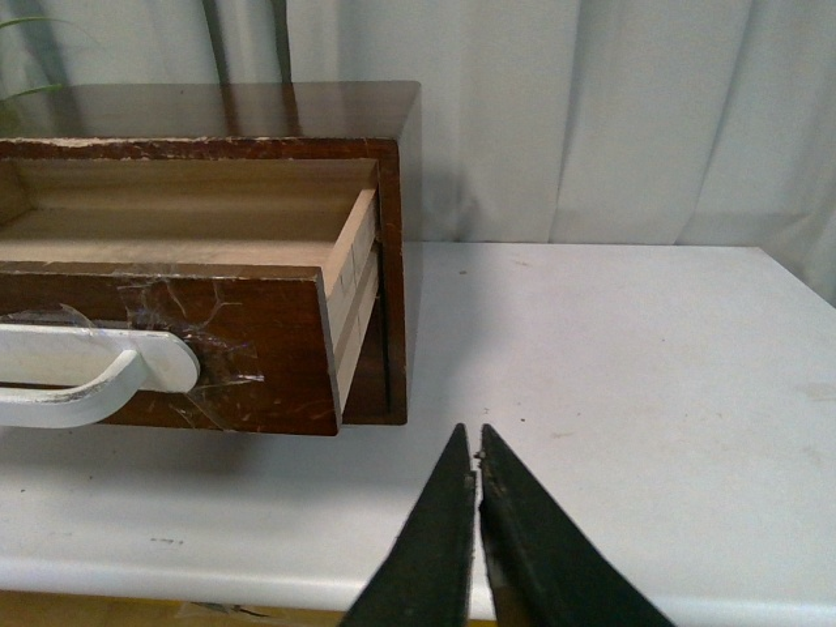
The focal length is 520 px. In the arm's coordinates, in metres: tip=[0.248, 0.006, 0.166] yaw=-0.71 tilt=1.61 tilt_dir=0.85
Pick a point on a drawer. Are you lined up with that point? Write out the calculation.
Drawer: at (123, 242)
Going straight down, the gripper lands: below the picture
Error right in the picture: about -0.227 m
Error up in the picture: about 0.287 m
Picture right, in the arm's axes = (cos(yaw), sin(yaw)) = (cos(-0.71), sin(-0.71)) = (0.758, -0.652)
Picture up, in the arm's axes = (-sin(yaw), cos(yaw)) = (0.652, 0.758)
Move = error right * picture right + error up * picture up = -0.227 * (0.758, -0.652) + 0.287 * (0.652, 0.758) = (0.015, 0.366) m
Goal = tip + move = (0.248, 0.006) + (0.015, 0.366) = (0.263, 0.372) m
Distance to move = sqrt(0.015^2 + 0.366^2) = 0.366 m
Lined up (within 0.02 m)? 0.366 >= 0.02, so no
